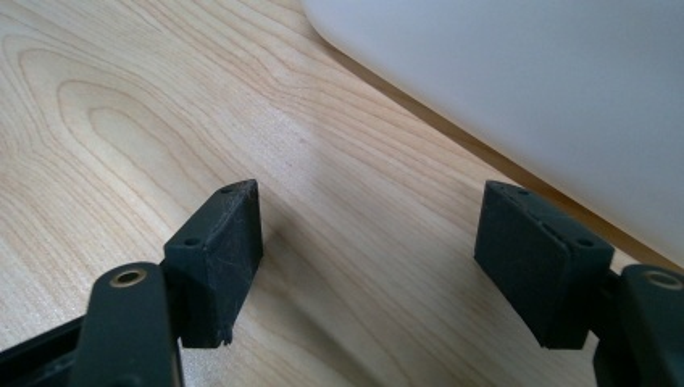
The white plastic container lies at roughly 7.9 centimetres from the camera.
